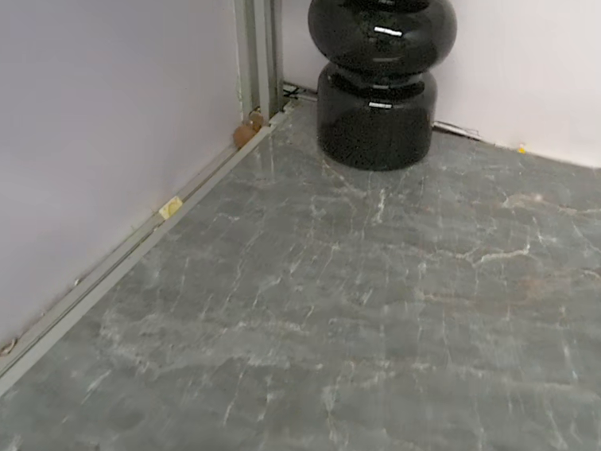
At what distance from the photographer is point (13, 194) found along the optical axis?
1.038 feet

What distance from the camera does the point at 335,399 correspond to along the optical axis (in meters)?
0.245

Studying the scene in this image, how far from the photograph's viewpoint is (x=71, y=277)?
370 millimetres

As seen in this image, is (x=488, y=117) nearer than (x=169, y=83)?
No

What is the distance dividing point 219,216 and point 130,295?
0.254 ft

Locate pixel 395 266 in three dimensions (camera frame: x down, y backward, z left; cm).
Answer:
(2.4, -31.6, -5.9)

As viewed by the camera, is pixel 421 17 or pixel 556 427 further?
pixel 421 17

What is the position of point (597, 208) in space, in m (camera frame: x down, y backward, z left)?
(-0.012, -0.359, -0.214)

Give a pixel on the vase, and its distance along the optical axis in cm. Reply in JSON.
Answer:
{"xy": [380, 32], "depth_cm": 34.4}

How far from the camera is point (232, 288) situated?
304 millimetres

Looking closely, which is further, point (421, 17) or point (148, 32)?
point (148, 32)

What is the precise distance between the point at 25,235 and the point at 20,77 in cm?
8.1

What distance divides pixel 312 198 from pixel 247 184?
1.86 inches

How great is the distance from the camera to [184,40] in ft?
1.389

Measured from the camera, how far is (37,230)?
33.6 cm

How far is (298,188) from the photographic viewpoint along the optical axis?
0.381 metres

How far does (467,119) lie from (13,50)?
0.333 m

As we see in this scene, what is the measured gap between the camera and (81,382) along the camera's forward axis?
258mm
